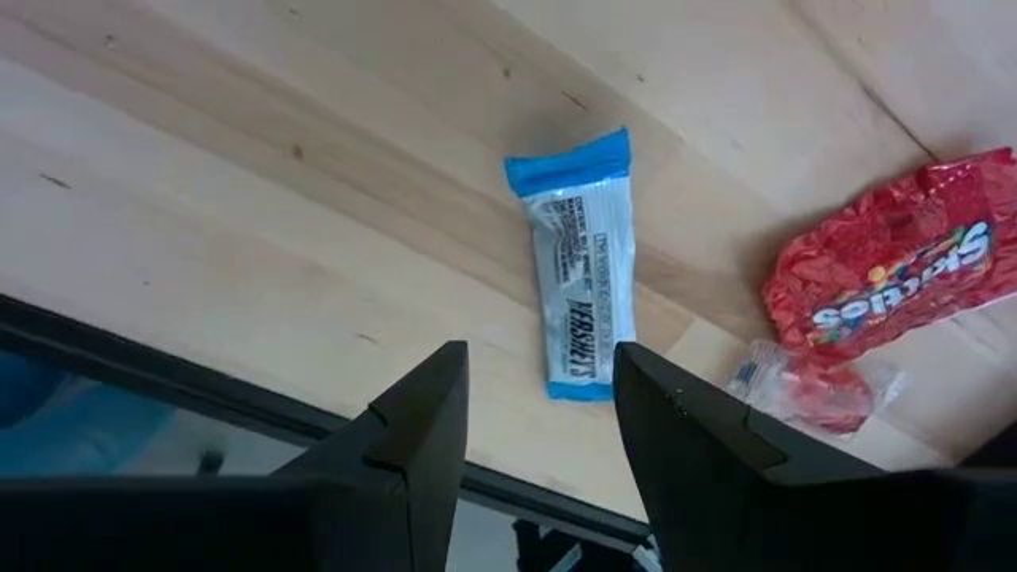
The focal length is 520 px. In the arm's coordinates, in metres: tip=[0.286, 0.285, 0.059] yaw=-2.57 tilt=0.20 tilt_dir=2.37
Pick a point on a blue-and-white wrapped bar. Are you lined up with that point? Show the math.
Blue-and-white wrapped bar: pixel (579, 272)
Spot straight below the gripper: (533, 253)
Gap right in the picture ~ 0.013 m
Gap up in the picture ~ -0.002 m
Picture right, in the arm's axes = (cos(yaw), sin(yaw)) = (cos(-2.57), sin(-2.57)) = (-0.841, -0.541)
Picture up, in the arm's axes = (-sin(yaw), cos(yaw)) = (0.541, -0.841)
Move = gap right * picture right + gap up * picture up = 0.013 * (-0.841, -0.541) + (-0.002) * (0.541, -0.841) = (-0.012, -0.005) m
Goal = tip + move = (0.286, 0.285) + (-0.012, -0.005) = (0.274, 0.280) m
Length of the move = sqrt((-0.012)**2 + (-0.005)**2) = 0.013 m
Lined up (within 0.02 m)? 0.013 < 0.02, so yes
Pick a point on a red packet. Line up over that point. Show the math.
Red packet: pixel (890, 261)
Spot straight below the gripper: (533, 253)
Gap right in the picture ~ 0.117 m
Gap up in the picture ~ -0.007 m
Picture right, in the arm's axes = (cos(yaw), sin(yaw)) = (cos(-2.57), sin(-2.57)) = (-0.841, -0.541)
Picture up, in the arm's axes = (-sin(yaw), cos(yaw)) = (0.541, -0.841)
Move = gap right * picture right + gap up * picture up = 0.117 * (-0.841, -0.541) + (-0.007) * (0.541, -0.841) = (-0.102, -0.057) m
Goal = tip + move = (0.286, 0.285) + (-0.102, -0.057) = (0.184, 0.228) m
Length of the move = sqrt((-0.102)**2 + (-0.057)**2) = 0.117 m
Lined up before the move (within 0.02 m)? 0.117 >= 0.02, so no
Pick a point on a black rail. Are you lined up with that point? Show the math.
Black rail: pixel (189, 382)
Spot straight below the gripper: (533, 253)
Gap right in the picture ~ -0.112 m
Gap up in the picture ~ -0.043 m
Picture right, in the arm's axes = (cos(yaw), sin(yaw)) = (cos(-2.57), sin(-2.57)) = (-0.841, -0.541)
Picture up, in the arm's axes = (-sin(yaw), cos(yaw)) = (0.541, -0.841)
Move = gap right * picture right + gap up * picture up = -0.112 * (-0.841, -0.541) + (-0.043) * (0.541, -0.841) = (0.071, 0.097) m
Goal = tip + move = (0.286, 0.285) + (0.071, 0.097) = (0.357, 0.382) m
Length of the move = sqrt(0.071**2 + 0.097**2) = 0.120 m
Lined up (within 0.02 m)? 0.120 >= 0.02, so no
